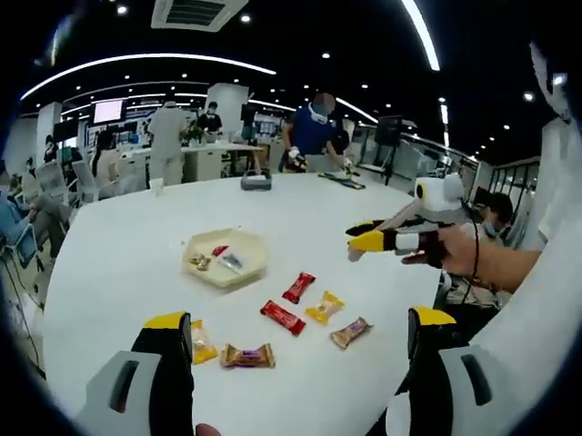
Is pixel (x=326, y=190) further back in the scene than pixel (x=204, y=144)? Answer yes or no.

no

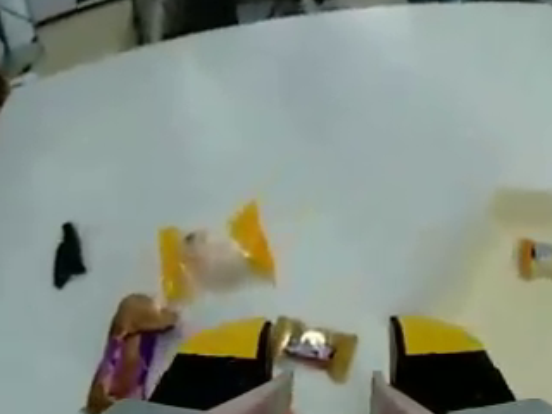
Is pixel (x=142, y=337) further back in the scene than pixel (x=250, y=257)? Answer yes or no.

no

